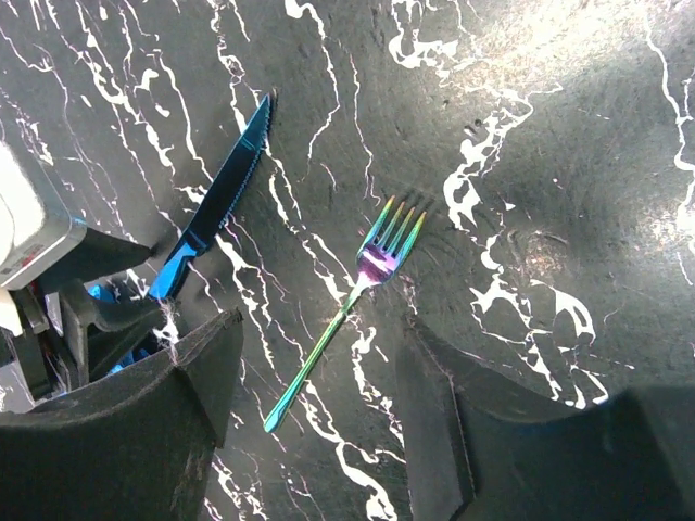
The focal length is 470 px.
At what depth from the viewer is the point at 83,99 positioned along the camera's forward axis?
0.314 meters

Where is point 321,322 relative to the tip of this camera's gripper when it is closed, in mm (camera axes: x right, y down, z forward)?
(-5, 19, 139)

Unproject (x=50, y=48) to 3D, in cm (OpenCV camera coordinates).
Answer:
(-20.0, -14.3, 31.1)

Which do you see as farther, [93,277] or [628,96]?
[93,277]

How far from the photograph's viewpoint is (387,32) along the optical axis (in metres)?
0.215

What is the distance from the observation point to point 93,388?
85 millimetres

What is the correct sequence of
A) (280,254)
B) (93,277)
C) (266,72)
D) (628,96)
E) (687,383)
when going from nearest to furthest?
(628,96) → (687,383) → (266,72) → (280,254) → (93,277)

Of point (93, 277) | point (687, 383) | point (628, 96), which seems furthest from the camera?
point (93, 277)

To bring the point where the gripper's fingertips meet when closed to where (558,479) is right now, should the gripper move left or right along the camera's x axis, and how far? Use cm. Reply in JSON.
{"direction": "right", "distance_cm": 3.2}

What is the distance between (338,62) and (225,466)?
12.62 inches

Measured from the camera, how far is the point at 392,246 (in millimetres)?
250

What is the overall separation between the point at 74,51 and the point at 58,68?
0.022 m

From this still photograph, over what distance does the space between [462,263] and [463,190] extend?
3.7 cm

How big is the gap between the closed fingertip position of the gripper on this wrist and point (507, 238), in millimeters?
117

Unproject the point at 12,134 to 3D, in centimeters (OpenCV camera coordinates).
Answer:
(-26.2, -9.9, 36.1)

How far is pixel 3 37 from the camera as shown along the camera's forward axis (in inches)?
12.90

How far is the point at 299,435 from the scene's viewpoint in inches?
12.99

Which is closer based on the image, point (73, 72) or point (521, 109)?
point (521, 109)

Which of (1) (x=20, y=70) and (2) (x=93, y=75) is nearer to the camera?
(2) (x=93, y=75)

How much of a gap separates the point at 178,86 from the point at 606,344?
0.268 meters

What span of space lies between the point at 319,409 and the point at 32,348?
6.77 inches

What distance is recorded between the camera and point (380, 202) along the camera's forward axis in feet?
0.802

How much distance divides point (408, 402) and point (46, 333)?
21.2cm

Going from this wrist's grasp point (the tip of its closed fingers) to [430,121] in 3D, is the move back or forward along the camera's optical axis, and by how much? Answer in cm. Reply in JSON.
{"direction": "forward", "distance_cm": 7.1}

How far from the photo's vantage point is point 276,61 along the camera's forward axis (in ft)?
0.799

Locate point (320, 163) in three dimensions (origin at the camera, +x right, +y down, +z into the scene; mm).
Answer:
(-14, -52, 252)

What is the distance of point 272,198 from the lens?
273 millimetres
